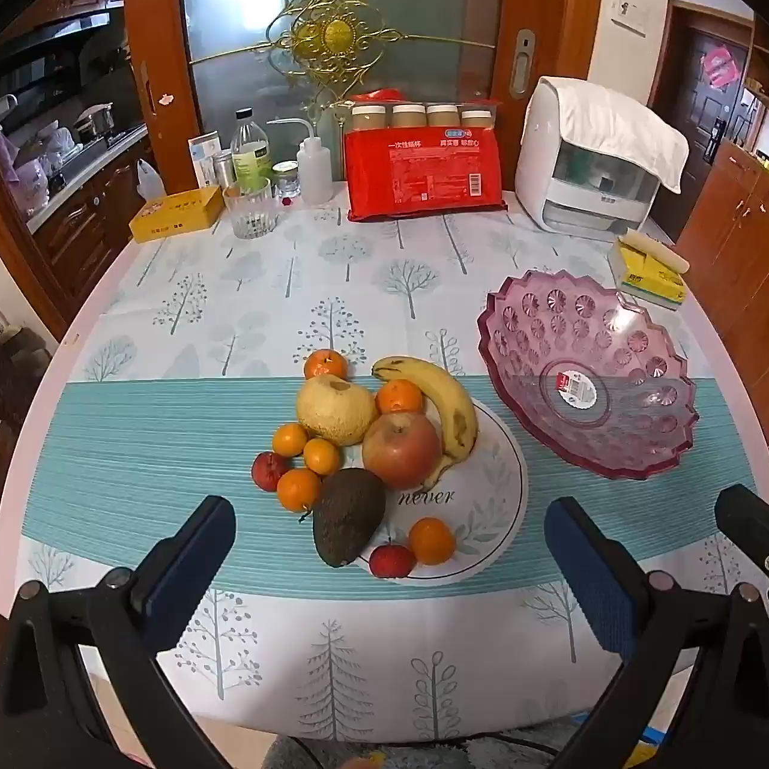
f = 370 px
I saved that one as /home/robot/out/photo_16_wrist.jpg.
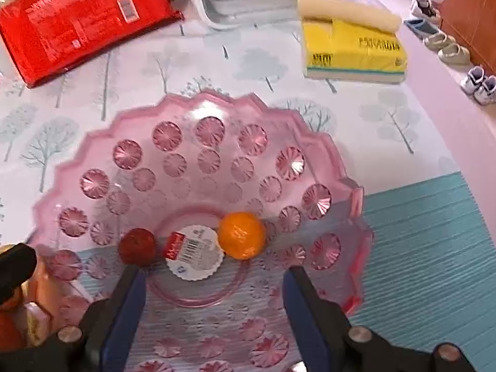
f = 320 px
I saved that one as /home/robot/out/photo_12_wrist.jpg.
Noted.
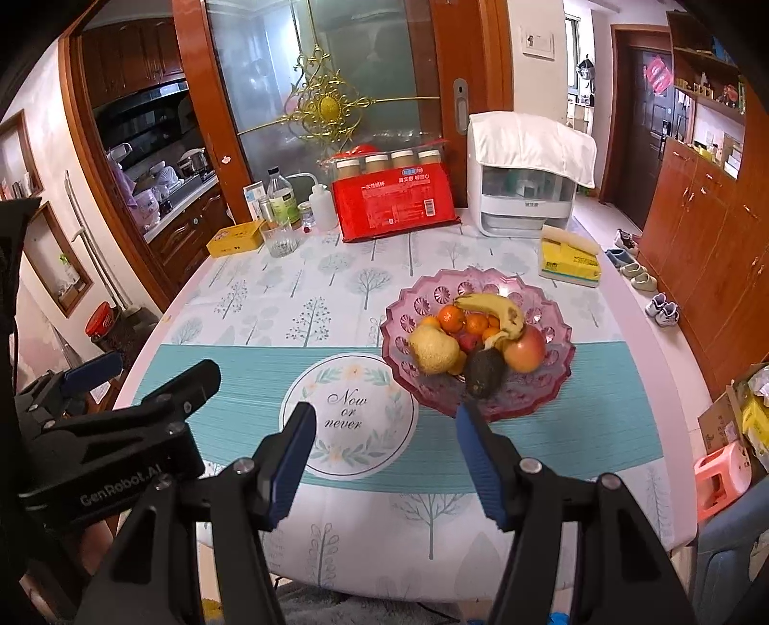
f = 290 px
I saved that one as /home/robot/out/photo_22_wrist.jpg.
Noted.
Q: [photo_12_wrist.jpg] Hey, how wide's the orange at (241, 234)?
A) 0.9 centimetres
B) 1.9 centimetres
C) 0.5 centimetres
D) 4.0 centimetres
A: D)
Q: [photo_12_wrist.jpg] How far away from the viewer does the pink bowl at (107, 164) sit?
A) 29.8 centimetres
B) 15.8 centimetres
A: A)
